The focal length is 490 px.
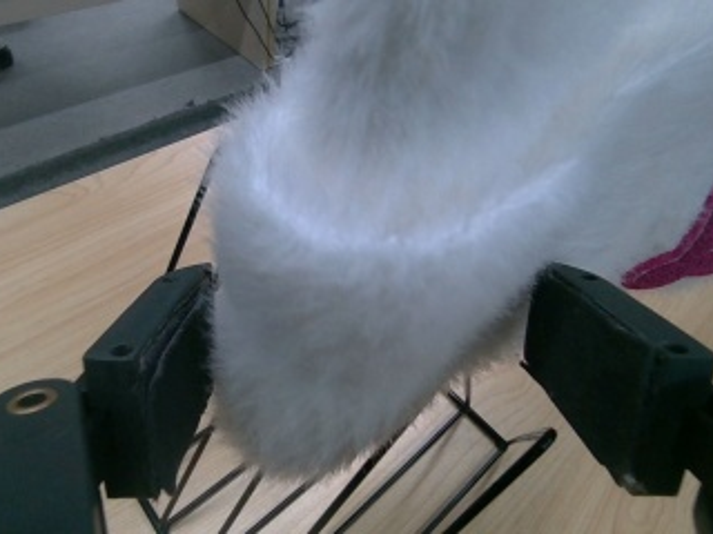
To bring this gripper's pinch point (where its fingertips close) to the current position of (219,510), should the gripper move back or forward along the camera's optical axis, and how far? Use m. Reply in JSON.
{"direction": "forward", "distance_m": 0.150}

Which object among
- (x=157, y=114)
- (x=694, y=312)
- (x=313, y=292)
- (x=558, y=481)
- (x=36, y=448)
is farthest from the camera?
(x=157, y=114)

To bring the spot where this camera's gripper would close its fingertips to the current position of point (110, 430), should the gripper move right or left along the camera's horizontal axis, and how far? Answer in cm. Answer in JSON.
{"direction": "left", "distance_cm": 3.8}

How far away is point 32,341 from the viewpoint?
0.308 metres

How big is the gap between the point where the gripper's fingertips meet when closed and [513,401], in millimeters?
262

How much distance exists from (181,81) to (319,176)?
5.540 feet

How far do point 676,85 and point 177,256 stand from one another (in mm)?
337

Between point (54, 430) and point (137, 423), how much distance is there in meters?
0.012

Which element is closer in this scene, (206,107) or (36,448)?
(36,448)

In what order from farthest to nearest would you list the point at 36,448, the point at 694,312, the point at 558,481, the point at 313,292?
the point at 694,312, the point at 558,481, the point at 313,292, the point at 36,448

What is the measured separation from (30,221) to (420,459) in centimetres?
34.8

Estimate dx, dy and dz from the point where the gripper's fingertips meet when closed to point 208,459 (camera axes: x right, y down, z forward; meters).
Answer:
(-0.090, 0.107, 0.166)

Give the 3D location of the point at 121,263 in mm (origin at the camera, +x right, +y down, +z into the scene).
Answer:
(-181, -3, 360)

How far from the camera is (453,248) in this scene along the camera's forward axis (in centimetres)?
10.2

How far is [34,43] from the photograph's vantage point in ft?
5.166

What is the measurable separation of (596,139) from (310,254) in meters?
0.069

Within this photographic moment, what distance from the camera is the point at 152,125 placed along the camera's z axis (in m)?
1.395

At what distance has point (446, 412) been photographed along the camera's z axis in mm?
324

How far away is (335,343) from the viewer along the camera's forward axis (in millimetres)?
98

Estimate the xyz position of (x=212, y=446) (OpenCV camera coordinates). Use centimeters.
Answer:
(-8.7, 10.8, 28.5)

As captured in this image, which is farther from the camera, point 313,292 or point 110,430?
point 313,292

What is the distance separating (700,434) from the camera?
2.82 inches

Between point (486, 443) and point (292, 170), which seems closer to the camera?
point (292, 170)

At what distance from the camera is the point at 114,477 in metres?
0.071

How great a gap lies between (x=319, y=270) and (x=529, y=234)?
4.9 cm

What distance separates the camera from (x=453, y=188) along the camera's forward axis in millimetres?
102

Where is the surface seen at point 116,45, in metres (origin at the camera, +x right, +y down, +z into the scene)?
(-0.844, -0.782, 1.639)
